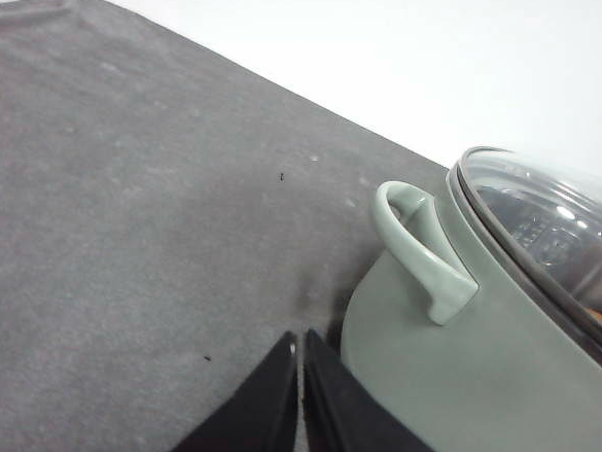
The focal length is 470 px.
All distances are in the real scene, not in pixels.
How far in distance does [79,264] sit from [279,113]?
1.327 feet

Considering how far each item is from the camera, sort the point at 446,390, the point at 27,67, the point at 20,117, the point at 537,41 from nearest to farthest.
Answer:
1. the point at 446,390
2. the point at 20,117
3. the point at 27,67
4. the point at 537,41

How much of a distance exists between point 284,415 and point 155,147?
0.363 metres

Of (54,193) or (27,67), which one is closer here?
(54,193)

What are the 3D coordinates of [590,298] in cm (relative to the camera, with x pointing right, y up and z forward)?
(21.5, -5.4, 34.7)

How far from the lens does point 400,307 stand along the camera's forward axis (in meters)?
0.221

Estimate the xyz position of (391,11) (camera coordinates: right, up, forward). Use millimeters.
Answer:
(127, 299, 658)

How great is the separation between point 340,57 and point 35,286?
0.564m

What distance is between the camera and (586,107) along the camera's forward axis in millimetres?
694

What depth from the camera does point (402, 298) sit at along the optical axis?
22.2 cm

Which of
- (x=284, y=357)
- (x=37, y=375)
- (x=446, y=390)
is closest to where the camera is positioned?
(x=284, y=357)

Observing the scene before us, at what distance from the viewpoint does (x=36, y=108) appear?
0.379 meters

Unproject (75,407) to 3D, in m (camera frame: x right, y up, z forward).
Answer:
(-0.100, -0.080, 0.209)

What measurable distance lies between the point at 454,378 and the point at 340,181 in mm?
362

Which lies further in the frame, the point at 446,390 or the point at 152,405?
the point at 152,405

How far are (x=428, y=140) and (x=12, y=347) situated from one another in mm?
656

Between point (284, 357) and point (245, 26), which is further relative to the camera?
point (245, 26)

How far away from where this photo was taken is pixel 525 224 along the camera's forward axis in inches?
12.89

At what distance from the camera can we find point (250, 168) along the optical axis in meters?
0.462

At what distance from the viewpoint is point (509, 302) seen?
17.4cm

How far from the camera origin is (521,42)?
65.9cm

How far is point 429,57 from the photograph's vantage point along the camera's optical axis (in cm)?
68.2

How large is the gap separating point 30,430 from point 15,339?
0.157 feet
